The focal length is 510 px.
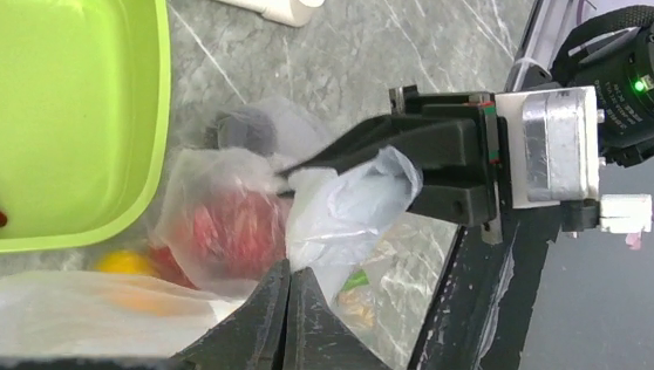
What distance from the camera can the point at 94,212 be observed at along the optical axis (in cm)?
39.5

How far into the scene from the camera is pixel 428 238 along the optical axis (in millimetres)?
536

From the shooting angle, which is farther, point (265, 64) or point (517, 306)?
point (517, 306)

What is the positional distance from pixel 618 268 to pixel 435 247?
11.32 inches

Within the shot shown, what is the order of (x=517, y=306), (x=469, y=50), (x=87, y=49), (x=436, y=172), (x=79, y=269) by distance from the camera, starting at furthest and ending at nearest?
(x=469, y=50) > (x=517, y=306) > (x=87, y=49) > (x=79, y=269) > (x=436, y=172)

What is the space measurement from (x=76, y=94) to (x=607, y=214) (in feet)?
1.30

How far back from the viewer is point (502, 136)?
0.25 metres

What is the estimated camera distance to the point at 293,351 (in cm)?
8.1

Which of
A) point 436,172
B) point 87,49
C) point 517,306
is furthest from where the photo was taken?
point 517,306

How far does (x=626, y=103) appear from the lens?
0.26 meters

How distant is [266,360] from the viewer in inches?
3.09

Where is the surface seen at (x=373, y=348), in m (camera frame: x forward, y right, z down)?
(0.472, 0.044, 0.155)

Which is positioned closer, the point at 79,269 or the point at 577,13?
the point at 79,269

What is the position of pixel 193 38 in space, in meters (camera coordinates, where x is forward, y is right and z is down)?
(0.485, -0.126, -0.139)

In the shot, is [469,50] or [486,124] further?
[469,50]

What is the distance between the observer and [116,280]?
35.2 centimetres

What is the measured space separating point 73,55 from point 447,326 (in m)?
0.43

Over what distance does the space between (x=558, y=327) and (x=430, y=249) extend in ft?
0.62

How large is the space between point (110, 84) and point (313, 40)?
0.22m

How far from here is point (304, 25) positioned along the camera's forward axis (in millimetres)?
533

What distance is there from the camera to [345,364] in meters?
0.08

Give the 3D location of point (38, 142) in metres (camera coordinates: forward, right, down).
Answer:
(0.394, -0.228, -0.034)

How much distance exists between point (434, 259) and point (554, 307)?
173 mm
